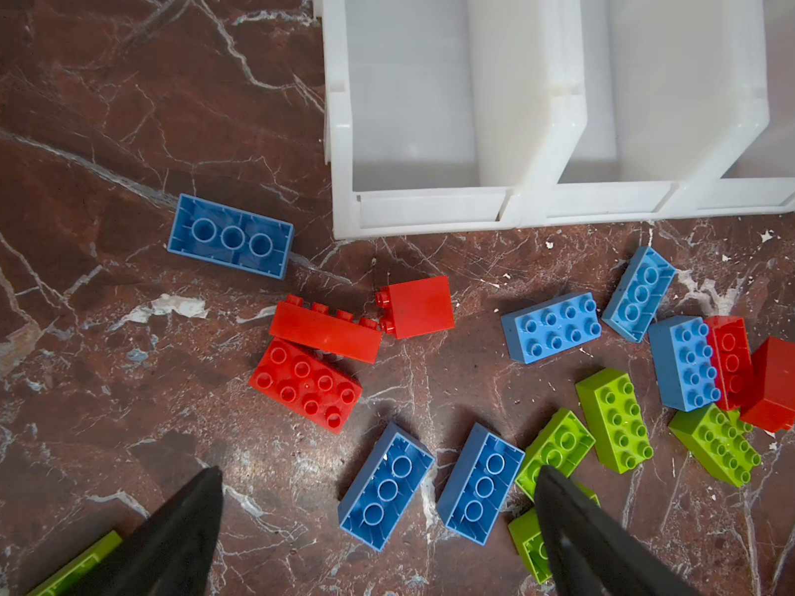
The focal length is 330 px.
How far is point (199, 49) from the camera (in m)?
0.21
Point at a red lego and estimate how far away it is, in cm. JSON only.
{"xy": [414, 303], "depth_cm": 20.6}
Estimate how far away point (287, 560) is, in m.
0.22
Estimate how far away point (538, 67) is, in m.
0.17
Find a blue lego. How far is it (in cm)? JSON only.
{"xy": [218, 234], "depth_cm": 19.6}
